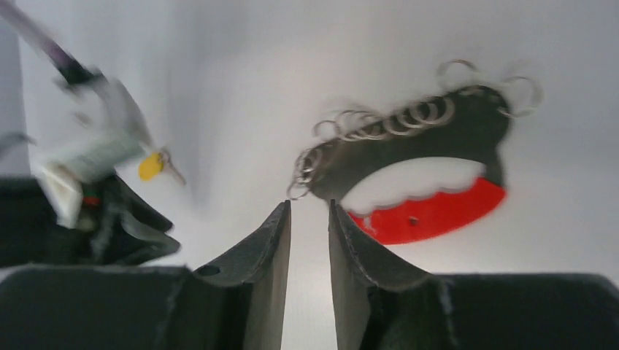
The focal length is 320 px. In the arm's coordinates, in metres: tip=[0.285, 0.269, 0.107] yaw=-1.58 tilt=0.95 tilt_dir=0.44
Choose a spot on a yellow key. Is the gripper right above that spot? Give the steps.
Yellow key: pixel (153, 164)
Where the gripper would land: (376, 190)
Error right in the picture ≈ -0.259 m
Error up in the picture ≈ 0.015 m
Picture right, in the arm's axes = (cos(yaw), sin(yaw)) = (cos(-1.58), sin(-1.58)) = (-0.009, -1.000)
Picture up, in the arm's axes = (-sin(yaw), cos(yaw)) = (1.000, -0.009)
Move = error right · picture right + error up · picture up = -0.259 · (-0.009, -1.000) + 0.015 · (1.000, -0.009) = (0.017, 0.259) m
Target = tip + move = (0.285, 0.269) + (0.017, 0.259) = (0.302, 0.528) m
Distance to move = √(0.017² + 0.259²) = 0.260 m
Lined up (within 0.02 m)? 0.260 ≥ 0.02, so no
